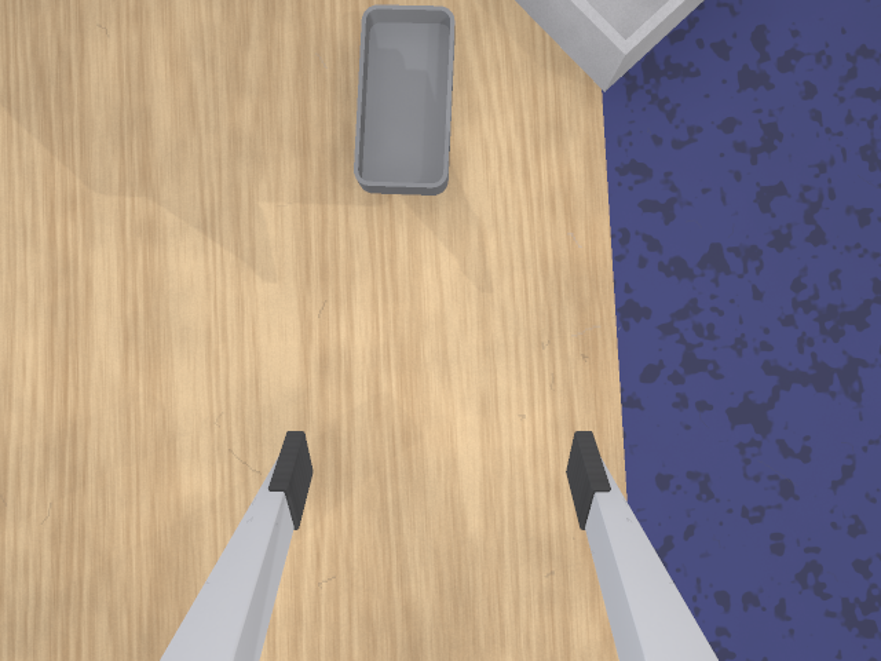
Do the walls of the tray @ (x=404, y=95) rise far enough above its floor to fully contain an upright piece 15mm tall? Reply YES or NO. NO
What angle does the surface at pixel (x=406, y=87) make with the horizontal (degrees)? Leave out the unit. 0
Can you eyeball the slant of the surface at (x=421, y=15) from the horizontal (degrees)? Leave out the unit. 87
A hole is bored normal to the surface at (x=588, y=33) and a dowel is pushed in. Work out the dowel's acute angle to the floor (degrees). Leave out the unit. 0
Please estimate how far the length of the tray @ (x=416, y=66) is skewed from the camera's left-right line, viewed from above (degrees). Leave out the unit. 87
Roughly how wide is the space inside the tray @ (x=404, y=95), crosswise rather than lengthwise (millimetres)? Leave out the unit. 33
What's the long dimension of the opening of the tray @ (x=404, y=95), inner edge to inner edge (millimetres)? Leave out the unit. 67
